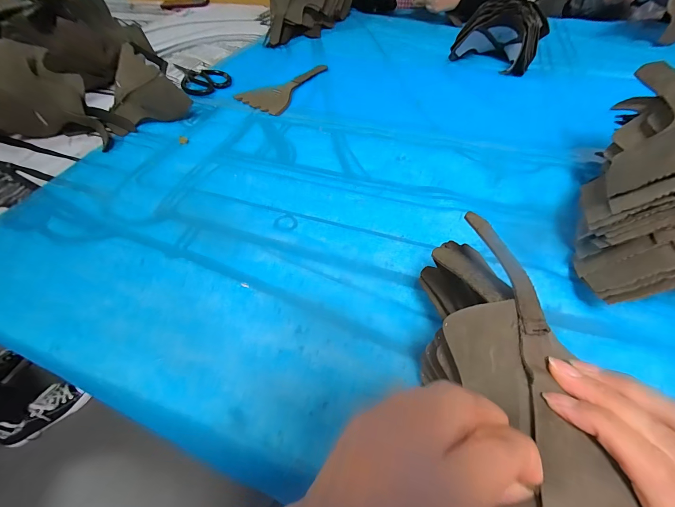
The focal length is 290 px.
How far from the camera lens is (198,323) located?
0.908ft

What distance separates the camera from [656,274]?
0.774 feet

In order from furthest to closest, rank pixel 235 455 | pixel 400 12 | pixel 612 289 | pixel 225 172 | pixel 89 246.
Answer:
pixel 400 12 > pixel 225 172 > pixel 89 246 > pixel 612 289 > pixel 235 455

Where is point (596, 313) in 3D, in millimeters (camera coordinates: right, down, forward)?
(240, 55, 269)

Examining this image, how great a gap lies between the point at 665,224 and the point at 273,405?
0.360m

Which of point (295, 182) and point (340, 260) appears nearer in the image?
point (340, 260)

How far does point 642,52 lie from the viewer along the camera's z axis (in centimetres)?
60.4

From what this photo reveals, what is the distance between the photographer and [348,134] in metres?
0.465

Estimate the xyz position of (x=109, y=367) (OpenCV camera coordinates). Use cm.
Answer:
(-19.9, 10.0, 25.4)

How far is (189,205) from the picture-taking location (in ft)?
1.228

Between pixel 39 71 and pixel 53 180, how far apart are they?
6.92 inches

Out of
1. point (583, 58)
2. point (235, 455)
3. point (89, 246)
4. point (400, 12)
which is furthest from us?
point (400, 12)

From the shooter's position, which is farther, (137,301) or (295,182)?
(295,182)

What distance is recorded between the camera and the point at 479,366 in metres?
0.176

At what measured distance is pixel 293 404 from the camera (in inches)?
9.28

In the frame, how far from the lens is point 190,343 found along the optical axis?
265mm

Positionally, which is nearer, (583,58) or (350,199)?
(350,199)

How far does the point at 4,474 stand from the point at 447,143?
1.451 metres

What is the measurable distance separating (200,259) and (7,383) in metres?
1.393

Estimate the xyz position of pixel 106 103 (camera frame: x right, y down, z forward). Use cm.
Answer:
(-38.1, -24.8, 47.9)

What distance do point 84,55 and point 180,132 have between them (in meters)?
0.284

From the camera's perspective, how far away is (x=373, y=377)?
0.248 m

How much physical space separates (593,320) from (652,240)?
0.084m
